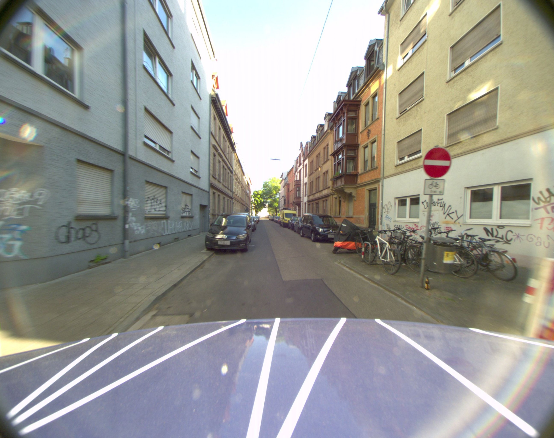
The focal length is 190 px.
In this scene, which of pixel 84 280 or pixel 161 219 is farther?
pixel 161 219

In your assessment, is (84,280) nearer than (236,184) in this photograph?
Yes

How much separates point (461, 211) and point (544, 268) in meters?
2.74

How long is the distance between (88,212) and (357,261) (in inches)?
326

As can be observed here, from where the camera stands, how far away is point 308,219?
13.4 meters

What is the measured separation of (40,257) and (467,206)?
1245 cm

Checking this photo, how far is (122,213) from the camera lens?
5988 millimetres

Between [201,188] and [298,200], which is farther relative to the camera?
[298,200]

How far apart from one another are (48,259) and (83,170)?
2246 millimetres

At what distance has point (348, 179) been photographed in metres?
15.6

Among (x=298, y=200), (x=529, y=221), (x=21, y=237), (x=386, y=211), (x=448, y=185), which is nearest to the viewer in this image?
(x=21, y=237)

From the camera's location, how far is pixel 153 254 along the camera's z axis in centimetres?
770

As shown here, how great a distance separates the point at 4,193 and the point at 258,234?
1368 centimetres

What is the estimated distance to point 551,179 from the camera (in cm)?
511

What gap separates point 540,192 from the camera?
5.31m

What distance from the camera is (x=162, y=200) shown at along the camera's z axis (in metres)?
8.49

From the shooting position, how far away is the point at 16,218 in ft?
12.1

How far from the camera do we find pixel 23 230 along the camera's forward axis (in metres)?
3.75

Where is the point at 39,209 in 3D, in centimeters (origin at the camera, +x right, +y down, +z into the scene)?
(-479, -22, 390)

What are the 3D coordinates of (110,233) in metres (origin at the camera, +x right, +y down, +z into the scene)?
(-4.92, 0.35, 5.70)

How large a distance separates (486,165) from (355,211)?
9336 millimetres

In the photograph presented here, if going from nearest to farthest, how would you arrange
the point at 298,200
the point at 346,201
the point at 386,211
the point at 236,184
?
the point at 386,211, the point at 346,201, the point at 236,184, the point at 298,200

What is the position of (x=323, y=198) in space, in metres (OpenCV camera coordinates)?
(5.64, -2.82, 24.34)
